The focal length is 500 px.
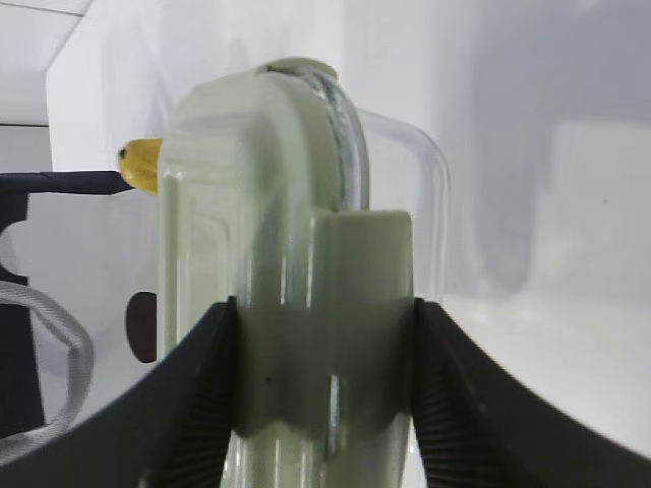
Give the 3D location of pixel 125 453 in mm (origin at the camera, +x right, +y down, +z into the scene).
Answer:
(-25, 28, 63)

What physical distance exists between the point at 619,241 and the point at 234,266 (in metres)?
0.134

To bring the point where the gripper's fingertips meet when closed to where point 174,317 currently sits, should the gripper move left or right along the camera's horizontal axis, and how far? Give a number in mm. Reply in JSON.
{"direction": "left", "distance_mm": 46}

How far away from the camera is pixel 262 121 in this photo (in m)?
0.109

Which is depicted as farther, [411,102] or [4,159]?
[4,159]

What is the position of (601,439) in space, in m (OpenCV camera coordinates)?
(0.036, 0.028, 0.066)

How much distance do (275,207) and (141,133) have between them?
1.530 ft

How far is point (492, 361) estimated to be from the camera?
8.8 centimetres

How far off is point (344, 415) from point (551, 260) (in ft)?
0.414

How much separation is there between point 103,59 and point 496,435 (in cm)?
65.6

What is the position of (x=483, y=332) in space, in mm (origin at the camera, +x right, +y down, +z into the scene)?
(68, 47, 219)

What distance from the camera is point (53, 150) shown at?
89.6 cm

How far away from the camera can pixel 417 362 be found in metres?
0.103

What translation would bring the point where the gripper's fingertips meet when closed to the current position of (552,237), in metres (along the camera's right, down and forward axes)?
(0.086, -0.021, 0.069)

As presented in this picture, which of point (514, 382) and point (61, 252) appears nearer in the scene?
point (514, 382)

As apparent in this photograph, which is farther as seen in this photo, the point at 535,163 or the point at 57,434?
the point at 57,434

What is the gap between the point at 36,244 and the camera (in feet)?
1.195

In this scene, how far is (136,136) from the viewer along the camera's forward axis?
21.05 inches

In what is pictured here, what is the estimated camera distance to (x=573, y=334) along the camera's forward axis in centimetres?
18.7

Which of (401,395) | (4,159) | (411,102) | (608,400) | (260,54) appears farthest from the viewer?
(4,159)

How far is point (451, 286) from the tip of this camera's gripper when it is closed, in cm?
12.4

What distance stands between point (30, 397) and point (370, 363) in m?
0.340

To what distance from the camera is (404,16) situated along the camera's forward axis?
23.6cm

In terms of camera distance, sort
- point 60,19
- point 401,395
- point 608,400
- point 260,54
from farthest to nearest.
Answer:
point 60,19 > point 260,54 > point 608,400 > point 401,395

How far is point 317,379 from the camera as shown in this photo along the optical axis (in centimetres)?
9.8

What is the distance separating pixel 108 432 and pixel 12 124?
1.238 m

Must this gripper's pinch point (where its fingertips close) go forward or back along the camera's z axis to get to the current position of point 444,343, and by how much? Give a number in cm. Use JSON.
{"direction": "back", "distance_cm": 2.8}
